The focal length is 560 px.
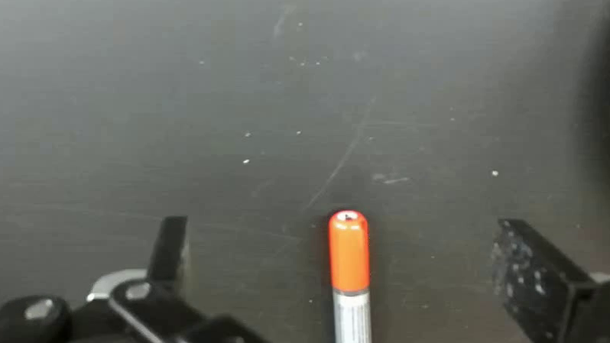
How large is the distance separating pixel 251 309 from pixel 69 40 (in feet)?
0.53

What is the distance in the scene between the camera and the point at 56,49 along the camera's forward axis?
0.24m

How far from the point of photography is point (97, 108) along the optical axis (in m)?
0.25

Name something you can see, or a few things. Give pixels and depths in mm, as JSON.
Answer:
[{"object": "marker", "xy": [350, 260], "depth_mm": 270}]

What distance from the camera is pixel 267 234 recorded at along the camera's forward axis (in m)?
0.28

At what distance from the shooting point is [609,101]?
0.28 meters

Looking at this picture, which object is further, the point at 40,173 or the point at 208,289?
the point at 208,289

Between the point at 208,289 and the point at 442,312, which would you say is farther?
the point at 442,312

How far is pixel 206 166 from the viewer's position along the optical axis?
0.878 ft

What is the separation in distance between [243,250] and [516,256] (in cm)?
15.8

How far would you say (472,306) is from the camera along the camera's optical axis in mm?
311

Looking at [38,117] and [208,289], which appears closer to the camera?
[38,117]

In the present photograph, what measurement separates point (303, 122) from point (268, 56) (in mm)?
35

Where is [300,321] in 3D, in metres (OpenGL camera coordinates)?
(-0.003, -0.081, -0.303)

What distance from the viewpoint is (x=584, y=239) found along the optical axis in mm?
305

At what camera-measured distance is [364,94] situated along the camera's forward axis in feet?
0.87

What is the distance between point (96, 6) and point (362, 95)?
0.13 m

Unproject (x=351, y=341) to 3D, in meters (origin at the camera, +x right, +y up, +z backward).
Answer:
(0.022, -0.086, -0.286)
